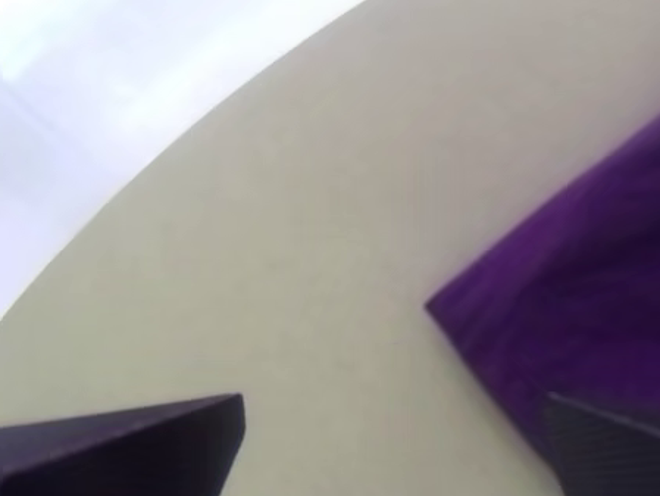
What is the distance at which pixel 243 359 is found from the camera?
0.322 metres

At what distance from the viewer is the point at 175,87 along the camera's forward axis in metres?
0.512

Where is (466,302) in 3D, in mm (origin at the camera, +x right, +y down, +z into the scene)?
(83, 33, 298)

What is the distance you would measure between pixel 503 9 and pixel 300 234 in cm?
25.3

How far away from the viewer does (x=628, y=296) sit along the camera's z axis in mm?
268

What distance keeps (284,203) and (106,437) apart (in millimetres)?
297

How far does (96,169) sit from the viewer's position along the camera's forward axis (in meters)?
0.519

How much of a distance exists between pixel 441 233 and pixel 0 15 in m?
0.405

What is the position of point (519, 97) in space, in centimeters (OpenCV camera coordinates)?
(13.6, -11.2, 34.2)

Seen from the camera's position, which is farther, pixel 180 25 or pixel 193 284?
pixel 180 25

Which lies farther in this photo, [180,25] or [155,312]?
[180,25]

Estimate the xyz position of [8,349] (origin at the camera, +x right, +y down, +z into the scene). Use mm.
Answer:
(-288, 83, 378)

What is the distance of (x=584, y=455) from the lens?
81 millimetres

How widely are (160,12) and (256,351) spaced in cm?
33.8

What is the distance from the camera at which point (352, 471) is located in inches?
11.07

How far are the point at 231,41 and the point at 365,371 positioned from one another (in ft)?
1.262

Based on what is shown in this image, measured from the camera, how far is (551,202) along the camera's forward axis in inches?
12.10

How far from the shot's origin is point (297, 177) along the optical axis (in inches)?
14.17

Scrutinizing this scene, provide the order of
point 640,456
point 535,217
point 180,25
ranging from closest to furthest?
point 640,456 → point 535,217 → point 180,25

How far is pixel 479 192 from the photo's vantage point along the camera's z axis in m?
0.323

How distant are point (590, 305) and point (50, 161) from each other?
509 millimetres

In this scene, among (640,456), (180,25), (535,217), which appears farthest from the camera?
(180,25)
